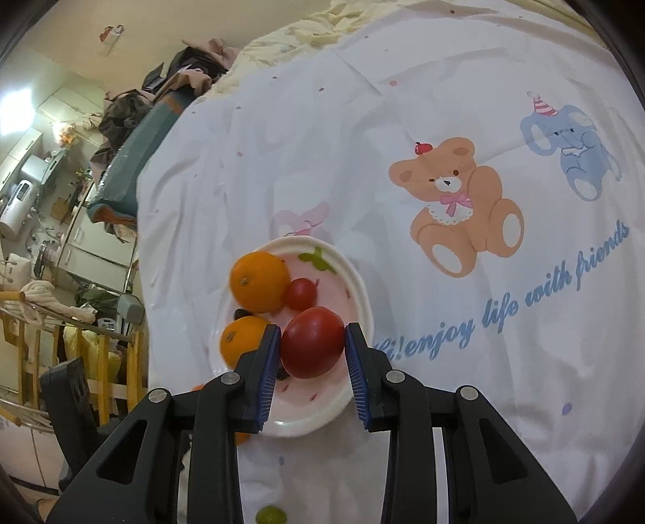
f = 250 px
### Can you tell how far point x=433, y=191 is from the camera? [mm] No need to be exact.
195mm

### Quick one: depth of point x=244, y=194? [mm] No need to be exact.
325mm

### Please compute the straight-line distance between point x=346, y=111 and point x=244, y=194. [mm] No need to be exact.
182mm

